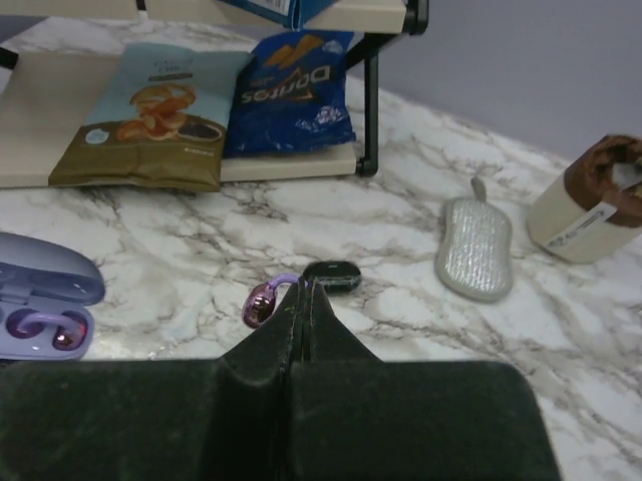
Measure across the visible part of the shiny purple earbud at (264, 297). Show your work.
Physical span: about 2.3 cm
Opposite edges: (246, 323), (283, 273)
Apparent span = sqrt((283 - 246)^2 + (323 - 273)^2) = 62 px
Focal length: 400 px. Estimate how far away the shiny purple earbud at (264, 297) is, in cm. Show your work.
Distance from the camera = focal length * physical span / apparent span = 400 * 2.3 / 62 = 14.8 cm
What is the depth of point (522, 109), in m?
0.614
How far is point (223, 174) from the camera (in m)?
0.497
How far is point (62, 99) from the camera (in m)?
0.520
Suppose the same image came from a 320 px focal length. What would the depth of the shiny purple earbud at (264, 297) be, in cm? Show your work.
Distance from the camera = focal length * physical span / apparent span = 320 * 2.3 / 62 = 11.9 cm
